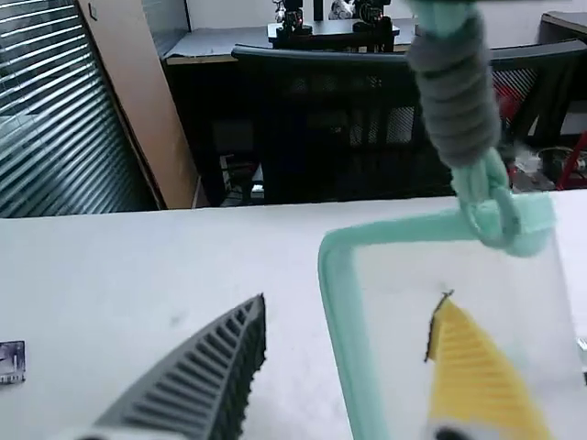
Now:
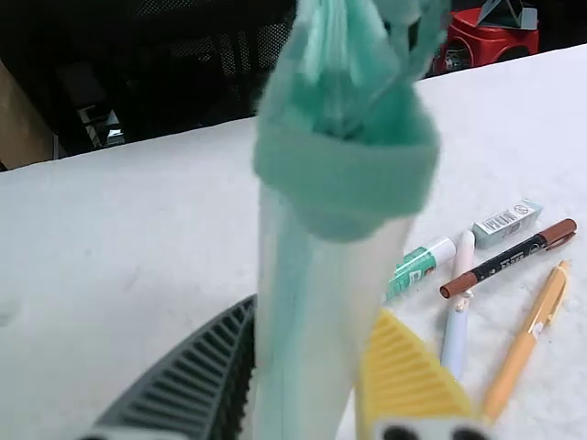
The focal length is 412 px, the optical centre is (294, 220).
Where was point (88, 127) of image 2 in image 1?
[224, 172]
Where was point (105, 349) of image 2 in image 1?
hidden
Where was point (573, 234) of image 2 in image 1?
out of view
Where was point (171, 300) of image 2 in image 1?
[292, 335]
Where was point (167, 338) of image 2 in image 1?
[286, 364]
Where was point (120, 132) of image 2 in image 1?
[262, 188]
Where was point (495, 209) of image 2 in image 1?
out of view
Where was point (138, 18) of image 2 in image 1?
[301, 107]
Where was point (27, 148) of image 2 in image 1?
[179, 183]
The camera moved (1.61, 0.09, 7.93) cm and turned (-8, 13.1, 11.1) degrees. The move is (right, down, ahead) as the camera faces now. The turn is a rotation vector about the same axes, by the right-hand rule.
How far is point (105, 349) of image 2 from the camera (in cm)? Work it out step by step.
Match in image 1: hidden, so can't triangulate
Depth by eye ≈ 27.6 cm
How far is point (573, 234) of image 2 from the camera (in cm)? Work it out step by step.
Match in image 1: out of view, so can't triangulate
Depth by eye ≈ 31.8 cm
